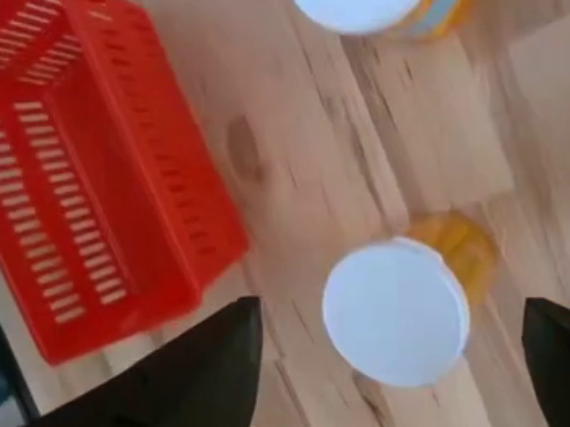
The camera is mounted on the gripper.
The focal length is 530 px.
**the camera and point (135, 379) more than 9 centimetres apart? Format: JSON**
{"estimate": false}

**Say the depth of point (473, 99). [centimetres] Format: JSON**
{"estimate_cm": 19.1}

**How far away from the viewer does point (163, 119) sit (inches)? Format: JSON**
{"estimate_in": 9.3}

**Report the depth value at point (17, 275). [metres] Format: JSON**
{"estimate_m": 0.265}

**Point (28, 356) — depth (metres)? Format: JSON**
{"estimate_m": 0.381}

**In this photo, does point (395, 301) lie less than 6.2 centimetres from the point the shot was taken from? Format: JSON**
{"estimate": false}

